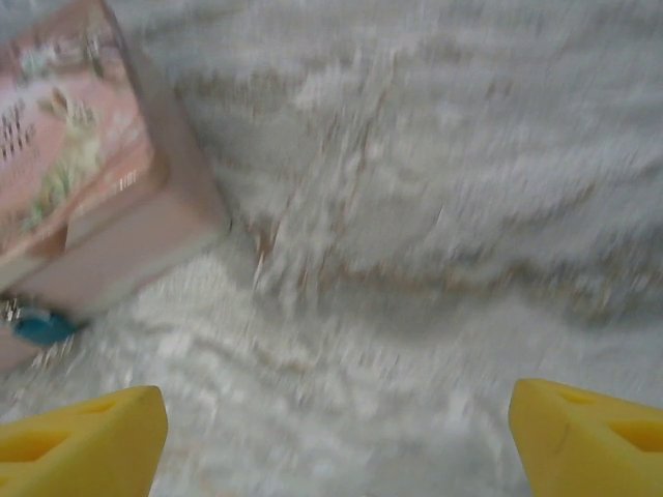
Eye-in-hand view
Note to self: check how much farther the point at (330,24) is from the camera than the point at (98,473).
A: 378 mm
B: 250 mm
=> B
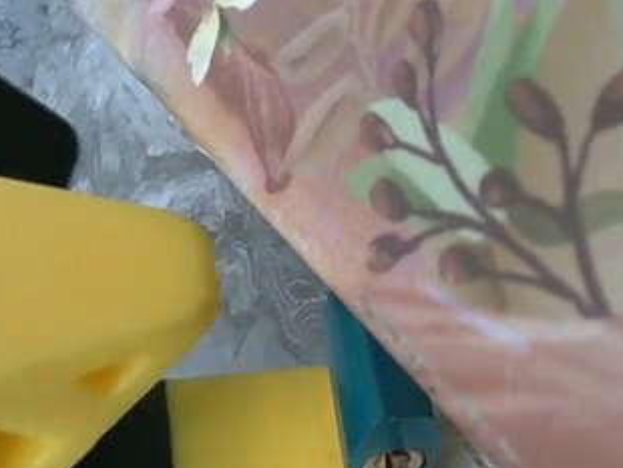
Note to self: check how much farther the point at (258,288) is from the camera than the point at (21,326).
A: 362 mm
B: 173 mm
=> B
